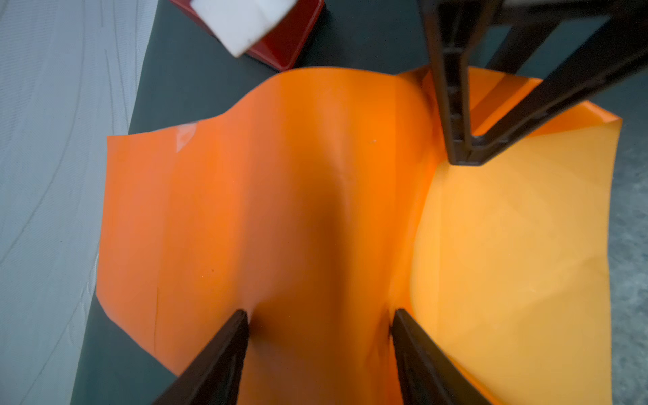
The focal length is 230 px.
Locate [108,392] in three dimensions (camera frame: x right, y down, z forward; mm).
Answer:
(-265, 228, 282)

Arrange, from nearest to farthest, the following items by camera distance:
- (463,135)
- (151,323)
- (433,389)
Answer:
(433,389)
(463,135)
(151,323)

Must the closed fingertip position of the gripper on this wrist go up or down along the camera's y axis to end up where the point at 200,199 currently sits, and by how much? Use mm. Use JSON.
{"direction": "up", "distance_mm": 49}

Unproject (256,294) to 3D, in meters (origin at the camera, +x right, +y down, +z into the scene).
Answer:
(-0.028, 0.040, 0.100)

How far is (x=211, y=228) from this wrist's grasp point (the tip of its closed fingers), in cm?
7.7

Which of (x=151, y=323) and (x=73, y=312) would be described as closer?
(x=151, y=323)

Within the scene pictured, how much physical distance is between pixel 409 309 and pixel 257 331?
0.230 feet

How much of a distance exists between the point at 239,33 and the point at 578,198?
0.478 ft

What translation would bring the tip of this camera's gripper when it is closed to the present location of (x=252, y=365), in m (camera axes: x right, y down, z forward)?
(-0.030, 0.018, 0.003)

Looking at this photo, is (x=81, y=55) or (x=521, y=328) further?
(x=81, y=55)

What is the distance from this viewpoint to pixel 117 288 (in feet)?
0.531

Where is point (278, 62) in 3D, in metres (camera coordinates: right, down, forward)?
(-0.034, -0.102, 0.183)

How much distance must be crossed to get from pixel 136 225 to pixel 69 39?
1.083ft

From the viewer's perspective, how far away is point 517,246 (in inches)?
4.08

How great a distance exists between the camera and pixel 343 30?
0.570ft

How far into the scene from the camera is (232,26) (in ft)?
0.230

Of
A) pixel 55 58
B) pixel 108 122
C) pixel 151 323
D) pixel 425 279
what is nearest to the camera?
pixel 425 279

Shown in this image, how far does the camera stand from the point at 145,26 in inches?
14.04

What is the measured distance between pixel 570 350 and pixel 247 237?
145mm

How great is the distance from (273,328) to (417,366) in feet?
0.182

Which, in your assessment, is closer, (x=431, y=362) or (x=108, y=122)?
(x=431, y=362)

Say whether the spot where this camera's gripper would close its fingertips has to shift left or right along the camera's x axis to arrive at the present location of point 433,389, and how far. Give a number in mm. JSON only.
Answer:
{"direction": "right", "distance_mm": 32}

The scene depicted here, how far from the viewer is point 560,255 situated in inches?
3.82

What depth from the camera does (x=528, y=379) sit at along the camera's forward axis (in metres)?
0.098

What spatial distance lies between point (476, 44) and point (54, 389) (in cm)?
61.9

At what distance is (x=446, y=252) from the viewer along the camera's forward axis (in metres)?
0.115

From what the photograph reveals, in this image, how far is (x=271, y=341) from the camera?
3.72 inches
